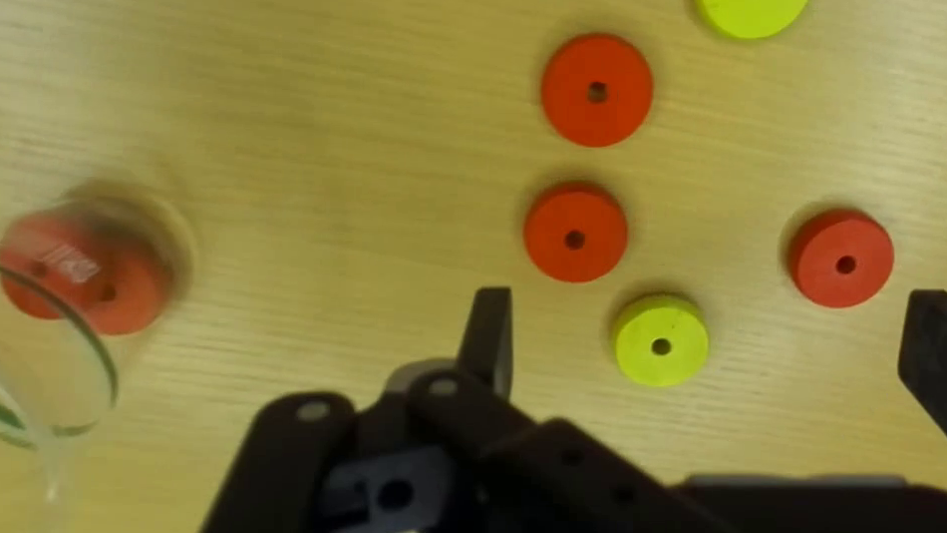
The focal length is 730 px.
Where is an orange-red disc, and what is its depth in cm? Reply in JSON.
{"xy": [575, 216], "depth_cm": 25.6}
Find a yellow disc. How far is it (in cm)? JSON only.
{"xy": [662, 364], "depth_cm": 28.1}
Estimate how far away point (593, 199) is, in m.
0.25
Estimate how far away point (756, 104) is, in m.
0.25
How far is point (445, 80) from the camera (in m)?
0.25
